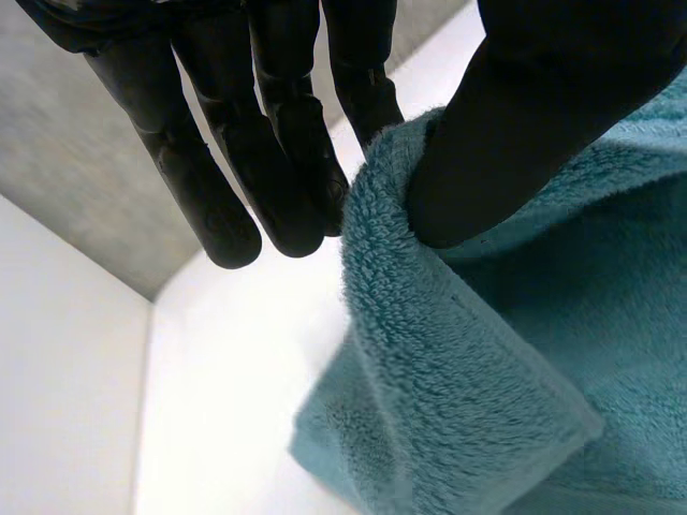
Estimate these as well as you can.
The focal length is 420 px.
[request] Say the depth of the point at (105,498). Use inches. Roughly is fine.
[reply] approximately 13in
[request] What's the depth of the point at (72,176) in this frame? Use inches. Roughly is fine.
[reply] approximately 23in
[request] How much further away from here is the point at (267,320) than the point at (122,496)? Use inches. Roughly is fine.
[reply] approximately 4in
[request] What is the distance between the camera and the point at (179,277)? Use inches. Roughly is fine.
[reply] approximately 26in
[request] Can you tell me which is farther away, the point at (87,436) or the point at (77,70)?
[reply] the point at (77,70)
